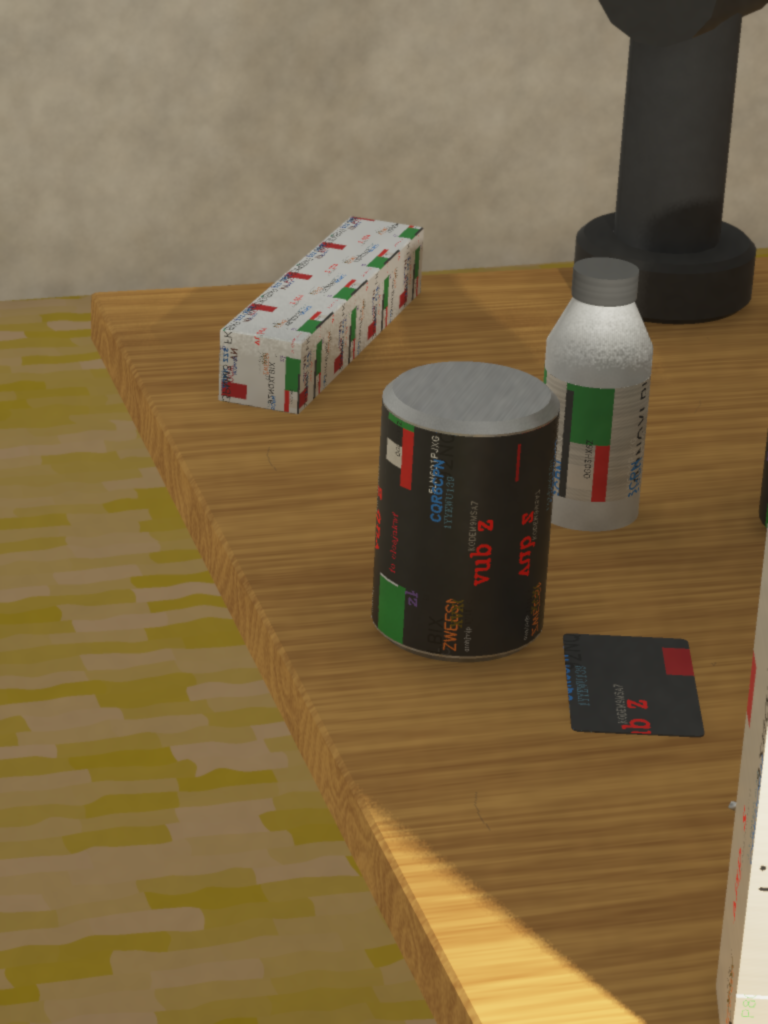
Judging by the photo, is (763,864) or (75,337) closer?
(763,864)

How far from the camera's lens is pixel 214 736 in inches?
113.38

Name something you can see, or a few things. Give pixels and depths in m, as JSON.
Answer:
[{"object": "bottle", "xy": [599, 397], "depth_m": 1.308}, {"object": "can", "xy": [464, 510], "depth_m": 1.176}]

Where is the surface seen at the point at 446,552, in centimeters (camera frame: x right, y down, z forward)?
(2.6, 1.7, 118.5)

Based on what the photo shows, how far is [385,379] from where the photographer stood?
1.495 m

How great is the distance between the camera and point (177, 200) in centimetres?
398.6

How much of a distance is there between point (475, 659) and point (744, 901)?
30.0 cm

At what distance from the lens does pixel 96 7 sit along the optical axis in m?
3.835

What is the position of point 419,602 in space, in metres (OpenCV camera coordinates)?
(0.015, 0.038, 1.199)

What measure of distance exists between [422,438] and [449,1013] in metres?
0.265

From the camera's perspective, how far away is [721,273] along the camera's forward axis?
1.580 meters

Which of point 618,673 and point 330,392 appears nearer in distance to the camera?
point 618,673

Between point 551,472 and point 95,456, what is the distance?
2340 millimetres

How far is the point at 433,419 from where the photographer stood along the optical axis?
116.7cm

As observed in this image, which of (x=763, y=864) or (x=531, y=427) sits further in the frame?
(x=531, y=427)

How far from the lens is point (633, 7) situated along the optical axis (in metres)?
1.532

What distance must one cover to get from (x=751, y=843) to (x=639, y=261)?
0.706 m

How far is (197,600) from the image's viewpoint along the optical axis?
10.350 ft
